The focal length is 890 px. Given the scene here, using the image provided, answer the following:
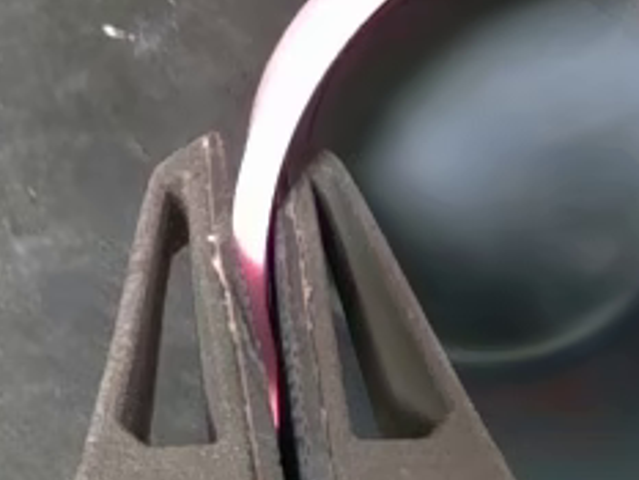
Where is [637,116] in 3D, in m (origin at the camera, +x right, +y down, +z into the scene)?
(0.050, -0.020, 0.153)

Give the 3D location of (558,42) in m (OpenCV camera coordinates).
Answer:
(0.037, -0.032, 0.148)

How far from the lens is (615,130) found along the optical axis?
153 millimetres

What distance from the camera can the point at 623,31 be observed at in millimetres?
147

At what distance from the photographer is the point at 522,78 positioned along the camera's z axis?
0.489ft

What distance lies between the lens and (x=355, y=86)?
0.14m

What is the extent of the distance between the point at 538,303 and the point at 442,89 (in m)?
0.04

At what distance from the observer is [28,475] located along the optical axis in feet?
0.53

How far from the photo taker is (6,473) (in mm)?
160

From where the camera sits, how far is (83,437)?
16.0 cm

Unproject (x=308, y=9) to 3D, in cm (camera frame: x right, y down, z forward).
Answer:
(-0.2, -3.5, 13.3)

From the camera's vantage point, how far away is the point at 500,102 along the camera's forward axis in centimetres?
15.0

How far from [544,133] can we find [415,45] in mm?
26

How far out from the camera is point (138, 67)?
14.4 centimetres

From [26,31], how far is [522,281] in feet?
0.31

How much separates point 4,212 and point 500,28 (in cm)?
8.8
